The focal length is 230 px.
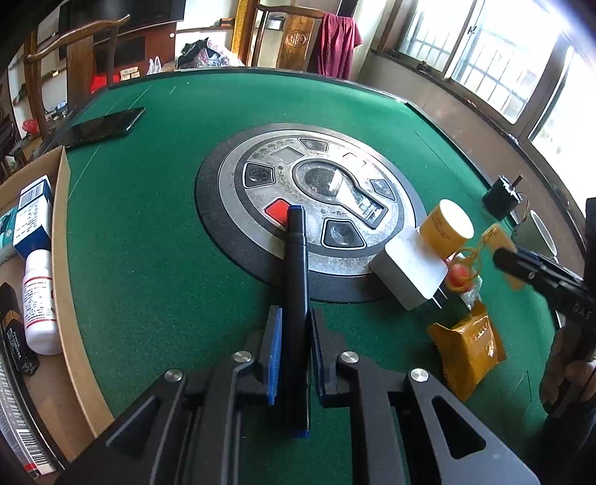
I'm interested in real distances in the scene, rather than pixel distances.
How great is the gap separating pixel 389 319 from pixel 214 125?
263mm

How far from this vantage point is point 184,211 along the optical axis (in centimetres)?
15.5

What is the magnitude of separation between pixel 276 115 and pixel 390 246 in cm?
23.3

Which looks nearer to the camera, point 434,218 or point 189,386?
point 189,386

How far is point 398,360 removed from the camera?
0.415ft

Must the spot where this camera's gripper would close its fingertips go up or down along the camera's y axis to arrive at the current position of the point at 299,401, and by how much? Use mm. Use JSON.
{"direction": "down", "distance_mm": 36}

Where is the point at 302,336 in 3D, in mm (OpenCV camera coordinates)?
(4, 42, 110)

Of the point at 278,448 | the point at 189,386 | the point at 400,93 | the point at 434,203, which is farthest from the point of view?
the point at 400,93

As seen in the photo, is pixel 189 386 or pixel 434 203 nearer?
pixel 189 386

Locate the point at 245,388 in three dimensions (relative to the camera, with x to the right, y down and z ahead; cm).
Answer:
(-1.7, 4.5, 6.6)

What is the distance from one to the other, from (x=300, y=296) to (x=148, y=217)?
125 mm

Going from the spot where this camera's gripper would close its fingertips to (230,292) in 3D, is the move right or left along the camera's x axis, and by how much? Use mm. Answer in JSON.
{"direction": "left", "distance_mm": 38}

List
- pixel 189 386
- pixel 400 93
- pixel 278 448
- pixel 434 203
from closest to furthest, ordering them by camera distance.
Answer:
pixel 189 386 → pixel 278 448 → pixel 434 203 → pixel 400 93

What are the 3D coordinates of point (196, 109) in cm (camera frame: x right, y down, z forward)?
(-13.5, -19.5, 24.7)

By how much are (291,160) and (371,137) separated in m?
0.155

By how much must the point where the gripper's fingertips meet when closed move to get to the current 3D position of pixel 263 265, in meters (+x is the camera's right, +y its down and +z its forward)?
(-0.020, -0.027, 0.014)

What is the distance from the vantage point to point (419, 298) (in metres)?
0.133

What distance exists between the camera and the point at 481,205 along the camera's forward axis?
27.6cm

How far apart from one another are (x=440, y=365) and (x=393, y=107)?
0.543 meters

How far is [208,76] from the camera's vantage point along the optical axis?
0.340 m

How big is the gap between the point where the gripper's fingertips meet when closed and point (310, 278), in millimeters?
25

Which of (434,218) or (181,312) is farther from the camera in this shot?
(434,218)

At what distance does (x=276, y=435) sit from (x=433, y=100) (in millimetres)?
1622

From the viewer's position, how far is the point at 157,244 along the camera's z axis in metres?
0.136

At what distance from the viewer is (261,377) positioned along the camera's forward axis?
2.79 inches

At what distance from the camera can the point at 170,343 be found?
0.348 ft

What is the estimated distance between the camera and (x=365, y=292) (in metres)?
0.148
